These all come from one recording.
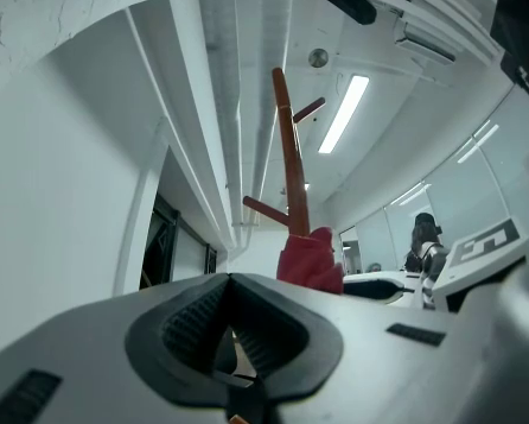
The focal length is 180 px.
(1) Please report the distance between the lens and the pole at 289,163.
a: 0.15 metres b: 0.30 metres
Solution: b
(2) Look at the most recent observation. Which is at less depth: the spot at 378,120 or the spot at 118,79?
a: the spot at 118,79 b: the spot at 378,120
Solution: a
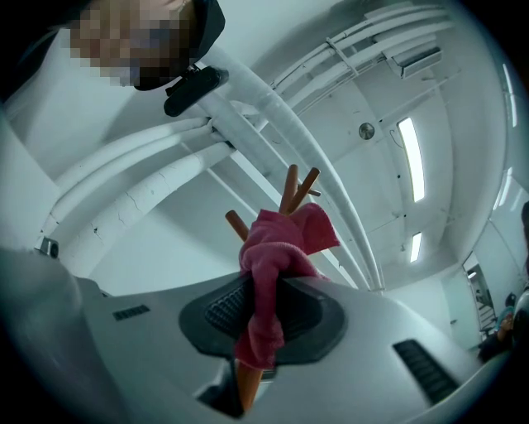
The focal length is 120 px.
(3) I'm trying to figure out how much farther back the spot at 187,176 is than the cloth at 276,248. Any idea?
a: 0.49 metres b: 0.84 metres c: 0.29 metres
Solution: c
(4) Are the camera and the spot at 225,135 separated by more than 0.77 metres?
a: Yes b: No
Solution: b
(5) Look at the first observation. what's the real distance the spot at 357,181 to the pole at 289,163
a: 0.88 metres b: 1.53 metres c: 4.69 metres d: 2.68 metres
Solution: c
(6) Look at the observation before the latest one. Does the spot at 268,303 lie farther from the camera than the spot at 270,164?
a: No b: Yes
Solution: a
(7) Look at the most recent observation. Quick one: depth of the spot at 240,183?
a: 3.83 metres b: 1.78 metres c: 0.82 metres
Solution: c
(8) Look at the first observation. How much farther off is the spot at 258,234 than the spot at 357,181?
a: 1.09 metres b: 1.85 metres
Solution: a
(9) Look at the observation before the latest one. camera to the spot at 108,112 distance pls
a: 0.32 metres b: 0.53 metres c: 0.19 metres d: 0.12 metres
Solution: a
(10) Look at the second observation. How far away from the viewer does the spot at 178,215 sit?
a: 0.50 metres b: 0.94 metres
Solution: a
